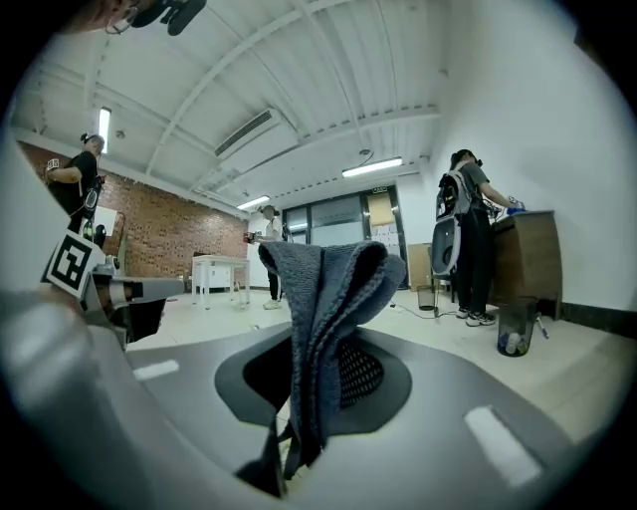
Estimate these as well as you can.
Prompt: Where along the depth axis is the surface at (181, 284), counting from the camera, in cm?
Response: 282.4 centimeters.

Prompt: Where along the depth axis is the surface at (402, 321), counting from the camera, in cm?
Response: 118.6 centimeters.

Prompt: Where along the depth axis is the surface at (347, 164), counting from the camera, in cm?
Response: 319.9 centimeters.

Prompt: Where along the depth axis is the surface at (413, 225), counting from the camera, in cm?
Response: 293.8 centimeters.

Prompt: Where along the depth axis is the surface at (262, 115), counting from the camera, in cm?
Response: 169.1 centimeters.

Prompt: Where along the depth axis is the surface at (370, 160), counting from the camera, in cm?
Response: 304.9 centimeters.

